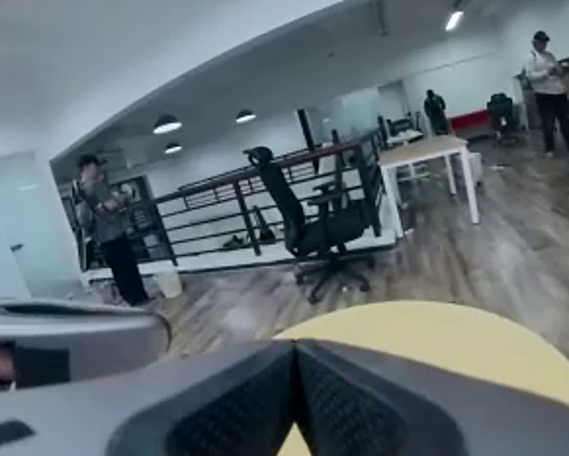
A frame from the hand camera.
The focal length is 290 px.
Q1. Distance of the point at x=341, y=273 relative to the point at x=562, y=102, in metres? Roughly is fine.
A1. 3.8 meters

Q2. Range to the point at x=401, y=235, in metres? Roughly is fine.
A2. 2.7 meters

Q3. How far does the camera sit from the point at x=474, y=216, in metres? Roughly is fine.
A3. 2.4 meters

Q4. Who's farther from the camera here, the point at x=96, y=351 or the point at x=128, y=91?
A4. the point at x=128, y=91

